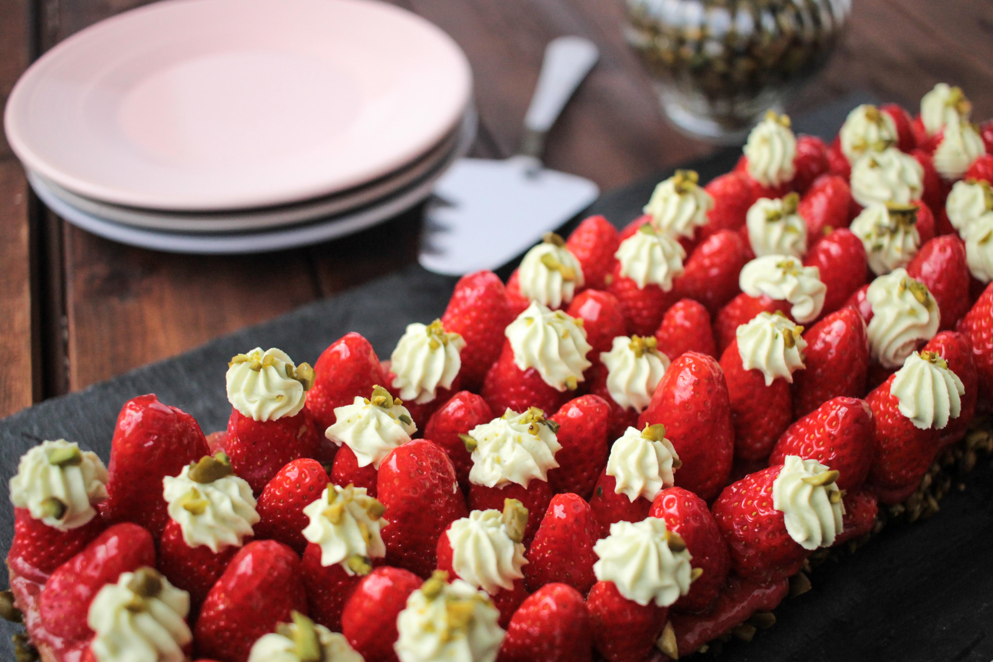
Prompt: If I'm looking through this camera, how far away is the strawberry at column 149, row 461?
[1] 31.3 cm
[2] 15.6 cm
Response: [1] 31.3 cm

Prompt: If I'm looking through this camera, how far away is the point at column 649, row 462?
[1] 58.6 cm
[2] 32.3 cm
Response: [2] 32.3 cm

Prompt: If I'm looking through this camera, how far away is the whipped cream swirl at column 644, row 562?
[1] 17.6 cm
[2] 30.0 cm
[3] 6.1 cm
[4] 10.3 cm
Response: [2] 30.0 cm

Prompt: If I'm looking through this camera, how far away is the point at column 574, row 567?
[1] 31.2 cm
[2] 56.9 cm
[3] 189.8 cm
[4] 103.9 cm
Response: [1] 31.2 cm

